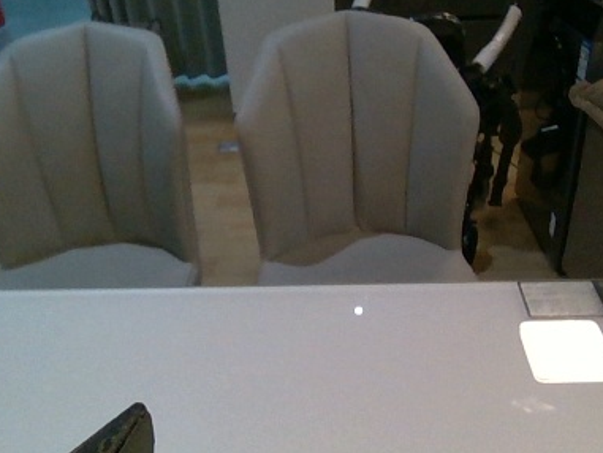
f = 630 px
Input: What depth would a depth sensor at the camera report for the point at [298, 110]? Use mm.
Output: 1139 millimeters
Input: The point at [87, 452] — depth? Use mm.
Output: 86 millimeters
Input: Tell me how far into the scene the point at [176, 201] sits, measured from the camera. Use mm.
Output: 1223 millimeters
Input: The point at [360, 124] is how far from the camera? Use mm.
Output: 1157 millimeters
Input: At what distance from the camera does the point at [98, 78] appear? Use mm.
Output: 1189 millimeters
Input: Less than 690 millimeters between the lens and the point at [86, 49]? Yes or no?
Output: no
Input: what depth is the point at [155, 121] at
Use mm.
Output: 1168 millimeters
